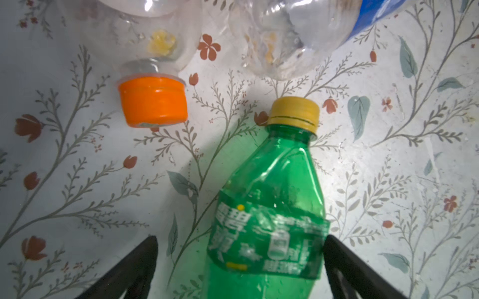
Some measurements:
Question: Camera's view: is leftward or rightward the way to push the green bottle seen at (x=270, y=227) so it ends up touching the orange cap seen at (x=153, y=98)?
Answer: leftward

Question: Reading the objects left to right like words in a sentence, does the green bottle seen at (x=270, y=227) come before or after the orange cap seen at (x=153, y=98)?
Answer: after

